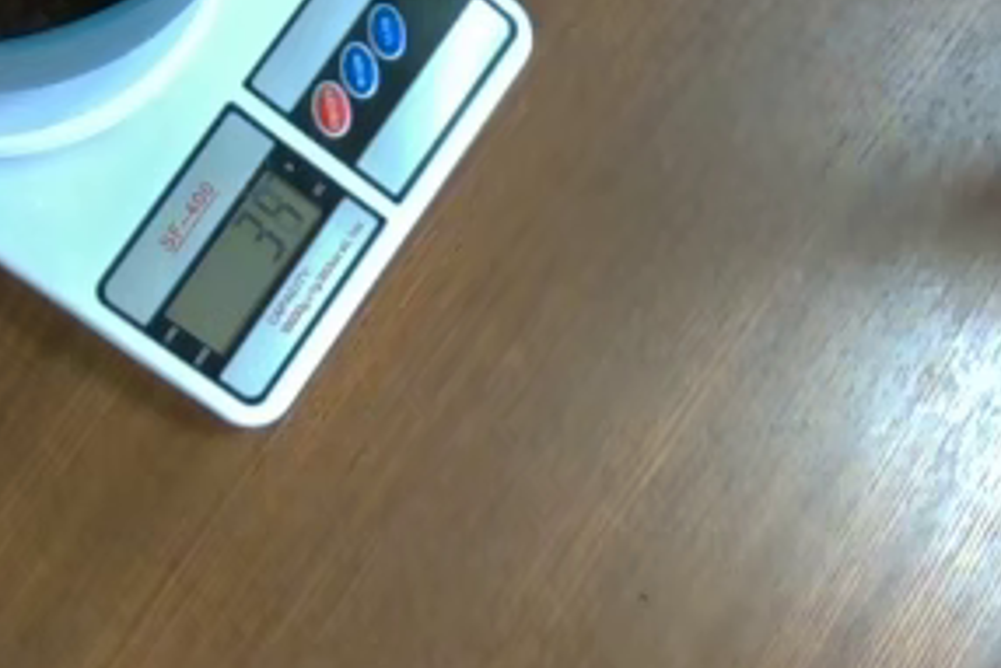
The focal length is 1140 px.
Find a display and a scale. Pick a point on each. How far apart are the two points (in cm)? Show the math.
Display: pixel (274, 222), depth ≈ 32.4 cm
Scale: pixel (194, 187), depth ≈ 31.8 cm
Gap across the image ≈ 2.4 cm
Depth gap = 32.4 − 31.8 = 0.6 cm
Total distance = √(gap across the image² + depth gap²) = √(2.4² + 0.6²) = 2.5 cm
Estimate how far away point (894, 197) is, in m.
0.372
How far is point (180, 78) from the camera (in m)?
0.317
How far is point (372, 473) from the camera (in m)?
0.344
